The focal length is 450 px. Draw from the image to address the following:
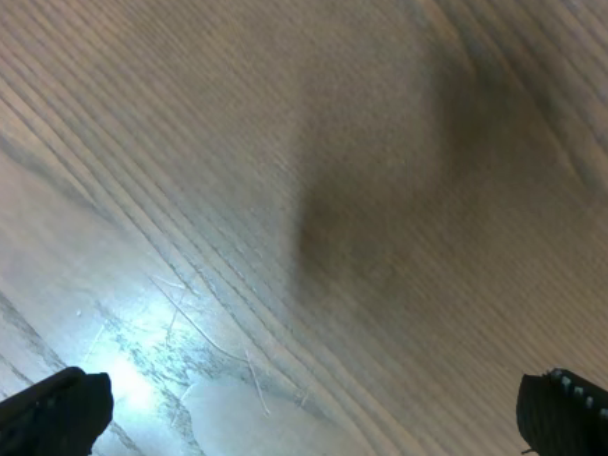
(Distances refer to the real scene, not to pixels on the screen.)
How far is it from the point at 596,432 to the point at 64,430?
0.314 feet

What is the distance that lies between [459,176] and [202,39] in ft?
0.49

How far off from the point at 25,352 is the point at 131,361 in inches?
2.05

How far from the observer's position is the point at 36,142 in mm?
229

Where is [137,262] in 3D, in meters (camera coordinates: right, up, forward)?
(-0.083, -0.017, 0.229)

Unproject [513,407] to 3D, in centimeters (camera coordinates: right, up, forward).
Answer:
(11.1, -9.5, 23.2)

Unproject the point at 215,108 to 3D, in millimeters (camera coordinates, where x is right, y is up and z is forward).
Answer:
(-45, 61, 232)

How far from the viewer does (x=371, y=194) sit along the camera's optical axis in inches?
9.18

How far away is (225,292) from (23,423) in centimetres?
15.6

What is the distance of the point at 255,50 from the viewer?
23.4 cm

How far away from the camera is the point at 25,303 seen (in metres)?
0.23

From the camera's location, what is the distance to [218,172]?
0.758ft

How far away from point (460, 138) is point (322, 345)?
0.13 metres

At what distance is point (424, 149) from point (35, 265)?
20.5 cm

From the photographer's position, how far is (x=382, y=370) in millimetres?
231

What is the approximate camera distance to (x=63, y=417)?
85mm

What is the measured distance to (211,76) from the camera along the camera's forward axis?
0.762ft

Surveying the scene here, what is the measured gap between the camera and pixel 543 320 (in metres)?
0.23
